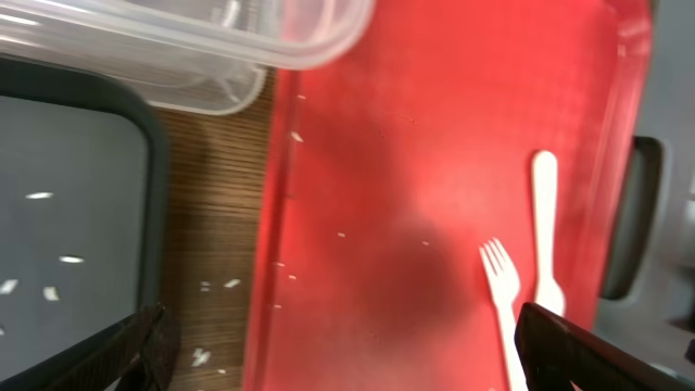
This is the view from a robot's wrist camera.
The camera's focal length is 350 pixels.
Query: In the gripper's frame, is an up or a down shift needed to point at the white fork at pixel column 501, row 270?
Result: Down
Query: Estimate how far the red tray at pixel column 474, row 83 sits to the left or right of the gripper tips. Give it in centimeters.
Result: Right 8.3cm
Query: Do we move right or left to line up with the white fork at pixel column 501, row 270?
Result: Right
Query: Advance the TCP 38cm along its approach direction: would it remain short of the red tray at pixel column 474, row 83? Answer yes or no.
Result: No
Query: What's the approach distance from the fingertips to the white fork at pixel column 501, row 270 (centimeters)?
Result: 13.8cm
